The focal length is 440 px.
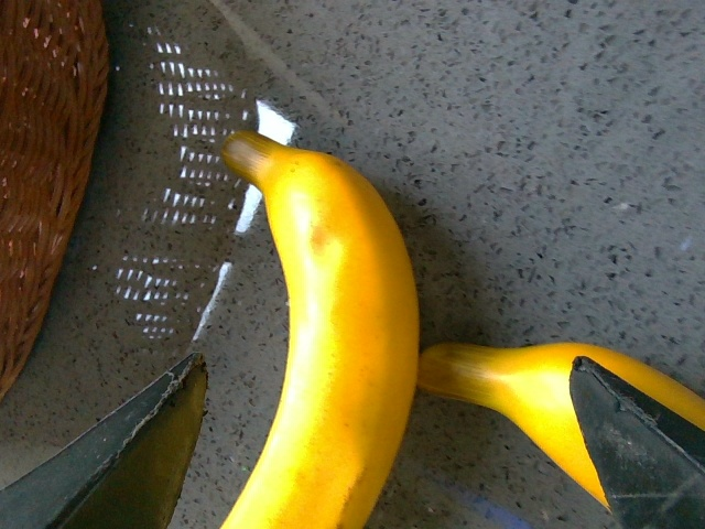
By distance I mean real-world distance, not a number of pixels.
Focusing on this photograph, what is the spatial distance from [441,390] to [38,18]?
19.2 centimetres

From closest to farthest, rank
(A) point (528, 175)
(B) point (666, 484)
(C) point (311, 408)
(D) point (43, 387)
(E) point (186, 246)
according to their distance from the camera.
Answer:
(B) point (666, 484) → (C) point (311, 408) → (A) point (528, 175) → (E) point (186, 246) → (D) point (43, 387)

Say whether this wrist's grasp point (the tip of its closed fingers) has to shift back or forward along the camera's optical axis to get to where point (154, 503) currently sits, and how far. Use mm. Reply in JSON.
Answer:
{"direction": "back", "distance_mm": 23}

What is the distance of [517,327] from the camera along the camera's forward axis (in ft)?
0.455

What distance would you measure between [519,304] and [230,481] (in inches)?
5.14

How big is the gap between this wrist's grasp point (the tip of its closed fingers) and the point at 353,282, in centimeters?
2.8

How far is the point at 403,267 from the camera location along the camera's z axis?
0.416ft

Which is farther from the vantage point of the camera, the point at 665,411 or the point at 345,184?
the point at 345,184

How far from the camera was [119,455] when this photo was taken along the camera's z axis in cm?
6.7

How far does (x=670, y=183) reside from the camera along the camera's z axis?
0.126 metres

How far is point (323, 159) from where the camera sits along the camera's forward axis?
0.442 feet

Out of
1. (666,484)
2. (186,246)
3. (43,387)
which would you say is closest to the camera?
(666,484)

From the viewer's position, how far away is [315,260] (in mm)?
123

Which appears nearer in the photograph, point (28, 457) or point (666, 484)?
point (666, 484)

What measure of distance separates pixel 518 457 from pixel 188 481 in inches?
5.19

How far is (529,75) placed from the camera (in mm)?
139

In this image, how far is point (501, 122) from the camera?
5.58 inches

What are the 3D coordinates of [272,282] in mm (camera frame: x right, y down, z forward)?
(-31, 5, 170)

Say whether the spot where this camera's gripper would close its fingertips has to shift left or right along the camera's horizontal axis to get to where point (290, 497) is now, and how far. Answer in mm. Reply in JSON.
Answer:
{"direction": "left", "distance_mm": 25}

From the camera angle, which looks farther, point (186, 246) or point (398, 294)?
point (186, 246)

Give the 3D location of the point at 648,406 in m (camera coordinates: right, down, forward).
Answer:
(0.055, 0.025, 0.080)

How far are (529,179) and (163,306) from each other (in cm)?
15.3

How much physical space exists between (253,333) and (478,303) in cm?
8.6

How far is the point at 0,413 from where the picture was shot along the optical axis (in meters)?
0.222

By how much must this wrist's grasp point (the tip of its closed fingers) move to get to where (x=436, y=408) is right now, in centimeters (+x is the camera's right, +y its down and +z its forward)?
(2.0, 2.4, 4.6)

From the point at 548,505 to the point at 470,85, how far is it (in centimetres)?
13.6

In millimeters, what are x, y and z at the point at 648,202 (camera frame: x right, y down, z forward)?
(87, -20, 127)
